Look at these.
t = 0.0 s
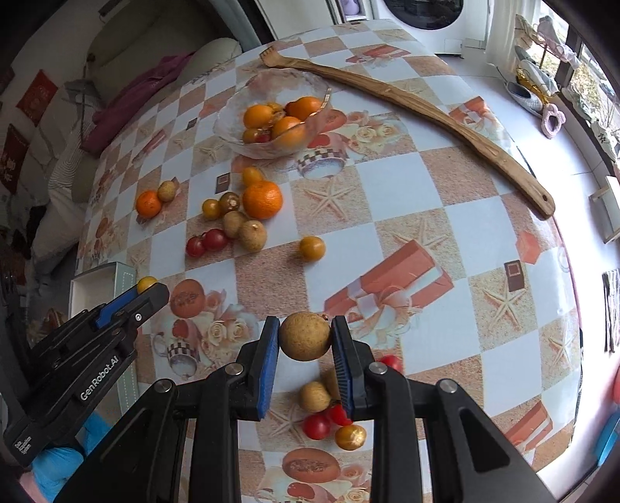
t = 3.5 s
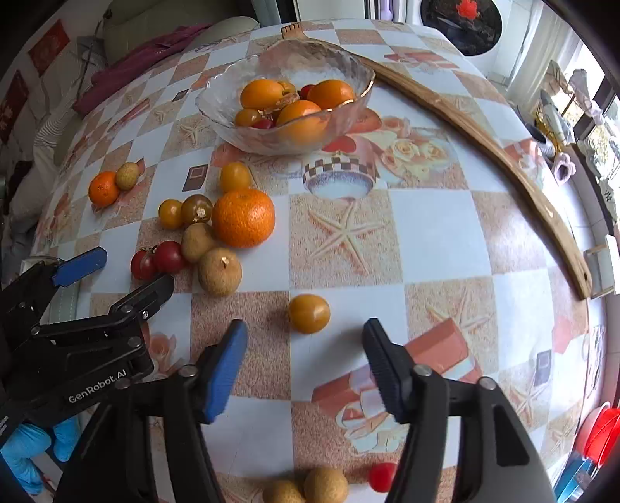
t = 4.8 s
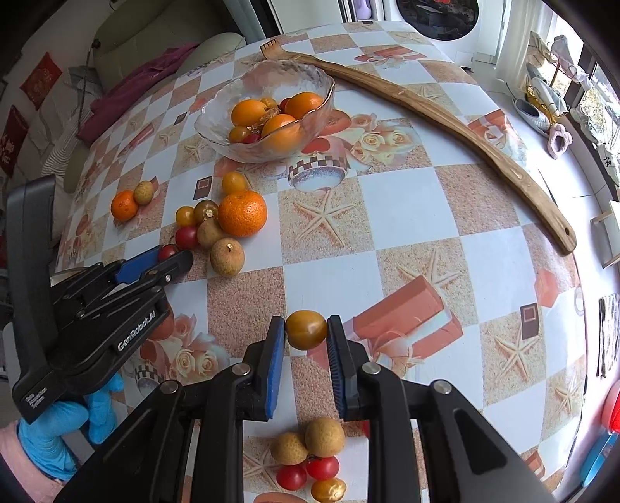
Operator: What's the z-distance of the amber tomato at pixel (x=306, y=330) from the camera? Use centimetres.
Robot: 11.3 cm.
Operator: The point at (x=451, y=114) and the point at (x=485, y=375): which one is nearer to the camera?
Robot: The point at (x=485, y=375).
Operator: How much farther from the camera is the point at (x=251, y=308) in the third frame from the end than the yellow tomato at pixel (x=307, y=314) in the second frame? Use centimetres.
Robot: 9.0 cm.
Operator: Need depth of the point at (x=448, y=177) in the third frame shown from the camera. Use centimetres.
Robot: 15.9 cm.
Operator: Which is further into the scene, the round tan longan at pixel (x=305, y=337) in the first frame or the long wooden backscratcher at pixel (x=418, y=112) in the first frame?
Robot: The long wooden backscratcher.
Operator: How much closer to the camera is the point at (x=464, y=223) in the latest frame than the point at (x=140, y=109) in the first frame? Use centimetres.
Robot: 45.7 cm.
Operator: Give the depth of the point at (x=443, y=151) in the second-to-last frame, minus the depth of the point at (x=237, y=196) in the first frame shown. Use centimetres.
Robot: -7.8 cm.
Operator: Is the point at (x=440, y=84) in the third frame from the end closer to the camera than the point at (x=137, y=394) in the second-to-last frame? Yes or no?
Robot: No.
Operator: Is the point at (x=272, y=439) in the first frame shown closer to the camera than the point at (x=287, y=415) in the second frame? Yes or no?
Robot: No.
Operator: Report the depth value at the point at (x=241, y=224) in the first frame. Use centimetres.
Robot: 20.9 cm.
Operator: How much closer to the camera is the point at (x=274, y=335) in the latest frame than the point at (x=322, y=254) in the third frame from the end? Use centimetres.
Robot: 9.0 cm.
